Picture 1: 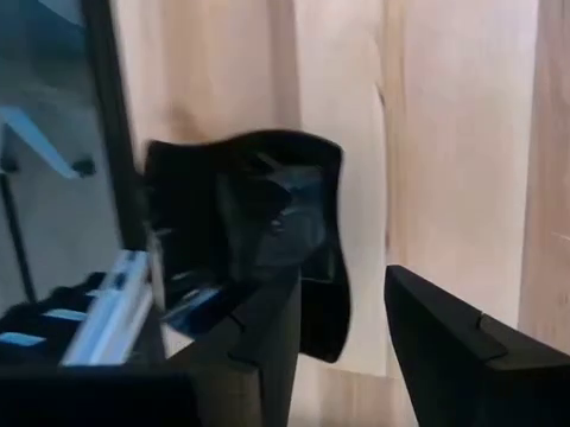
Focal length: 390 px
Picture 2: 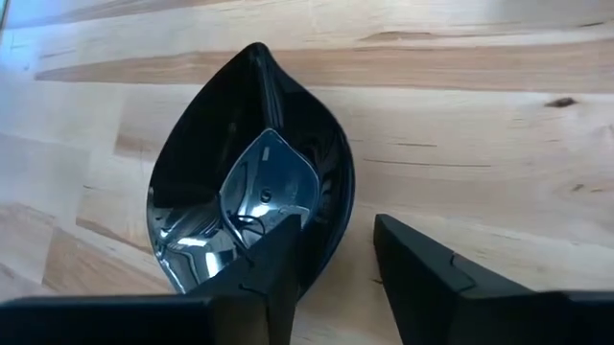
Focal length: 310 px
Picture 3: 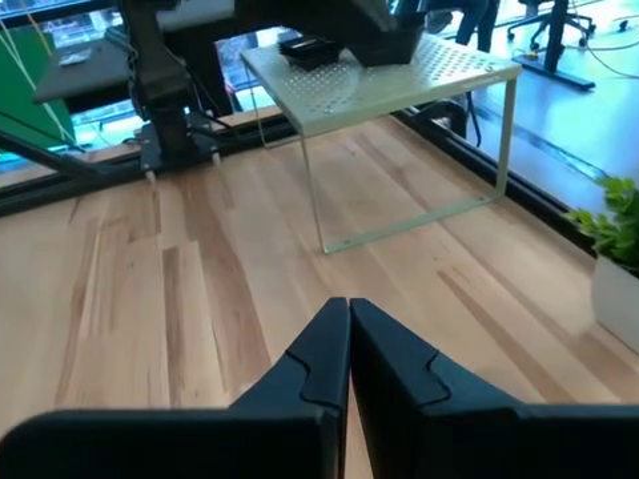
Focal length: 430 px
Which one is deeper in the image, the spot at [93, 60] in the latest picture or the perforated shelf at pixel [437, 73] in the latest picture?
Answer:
The spot at [93, 60] in the latest picture
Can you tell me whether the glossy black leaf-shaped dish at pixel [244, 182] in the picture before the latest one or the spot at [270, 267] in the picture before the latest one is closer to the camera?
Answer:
The spot at [270, 267] in the picture before the latest one
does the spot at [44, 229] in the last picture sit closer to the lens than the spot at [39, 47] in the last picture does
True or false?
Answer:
True
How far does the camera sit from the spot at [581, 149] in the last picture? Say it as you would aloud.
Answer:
Two thousand two hundred thirty-five millimetres
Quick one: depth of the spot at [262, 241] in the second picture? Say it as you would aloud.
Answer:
Eighty-two millimetres
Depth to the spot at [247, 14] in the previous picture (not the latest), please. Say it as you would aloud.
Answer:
One hundred fifty millimetres
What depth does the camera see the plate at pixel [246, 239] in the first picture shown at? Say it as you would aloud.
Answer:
One hundred sixty-seven millimetres
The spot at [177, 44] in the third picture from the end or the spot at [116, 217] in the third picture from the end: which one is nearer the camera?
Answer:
The spot at [177, 44] in the third picture from the end
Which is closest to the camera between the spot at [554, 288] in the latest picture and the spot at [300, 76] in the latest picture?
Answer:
The spot at [554, 288] in the latest picture
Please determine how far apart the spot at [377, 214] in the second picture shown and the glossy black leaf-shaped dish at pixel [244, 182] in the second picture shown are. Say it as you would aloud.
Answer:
Fifty-eight millimetres
